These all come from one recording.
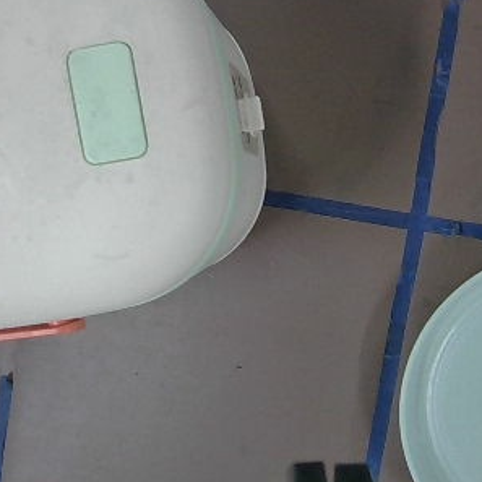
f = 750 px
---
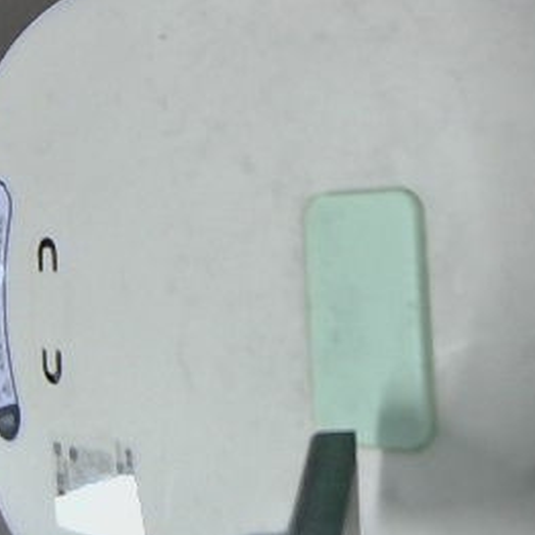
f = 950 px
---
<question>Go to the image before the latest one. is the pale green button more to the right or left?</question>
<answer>Left.</answer>
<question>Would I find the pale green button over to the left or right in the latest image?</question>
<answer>Right.</answer>
